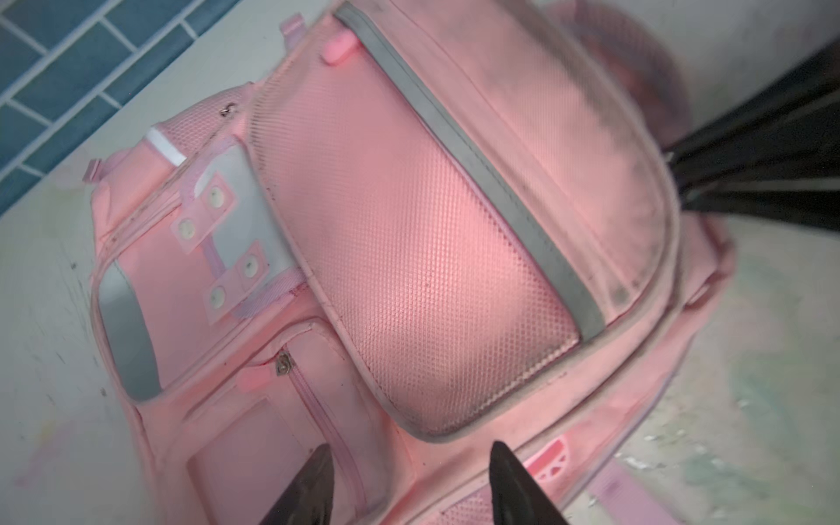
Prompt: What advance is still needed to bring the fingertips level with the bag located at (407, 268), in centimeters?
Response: 6.8 centimeters

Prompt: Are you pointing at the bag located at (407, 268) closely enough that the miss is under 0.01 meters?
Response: no

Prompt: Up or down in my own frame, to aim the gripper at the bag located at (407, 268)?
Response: up

